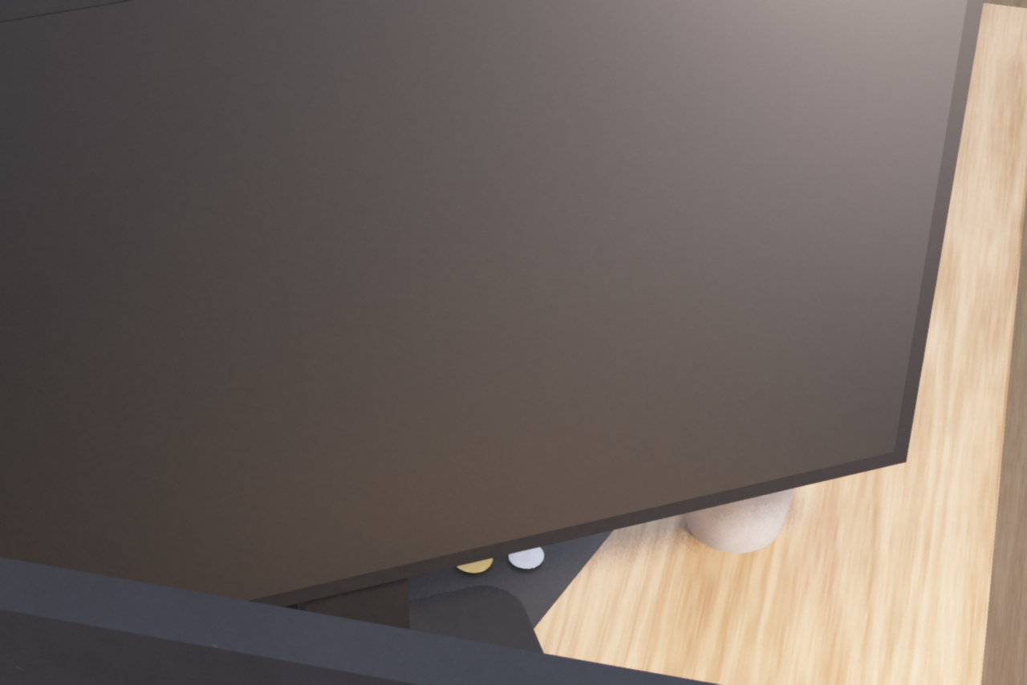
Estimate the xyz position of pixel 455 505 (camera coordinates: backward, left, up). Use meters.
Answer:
(-1.128, 0.029, -0.083)

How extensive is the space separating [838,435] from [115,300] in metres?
0.41

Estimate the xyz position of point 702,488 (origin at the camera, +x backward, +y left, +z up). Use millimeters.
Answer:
(-1178, -100, -77)

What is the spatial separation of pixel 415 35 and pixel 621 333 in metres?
0.22

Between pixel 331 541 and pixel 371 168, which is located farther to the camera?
pixel 331 541

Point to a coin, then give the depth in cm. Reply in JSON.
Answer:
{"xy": [527, 559], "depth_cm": 133.3}

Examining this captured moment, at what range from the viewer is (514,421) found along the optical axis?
1102 millimetres

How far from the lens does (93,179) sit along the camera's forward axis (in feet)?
3.06

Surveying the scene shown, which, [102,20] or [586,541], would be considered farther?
[586,541]

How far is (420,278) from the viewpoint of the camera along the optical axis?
3.355 feet

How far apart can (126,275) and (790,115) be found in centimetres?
31.1

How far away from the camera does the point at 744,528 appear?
1322 millimetres

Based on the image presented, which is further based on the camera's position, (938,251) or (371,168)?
(938,251)

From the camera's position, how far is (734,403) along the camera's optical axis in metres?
1.14

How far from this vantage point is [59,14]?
34.49 inches

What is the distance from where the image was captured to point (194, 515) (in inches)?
42.34

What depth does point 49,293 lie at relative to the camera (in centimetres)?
96.3

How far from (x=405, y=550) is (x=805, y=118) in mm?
303
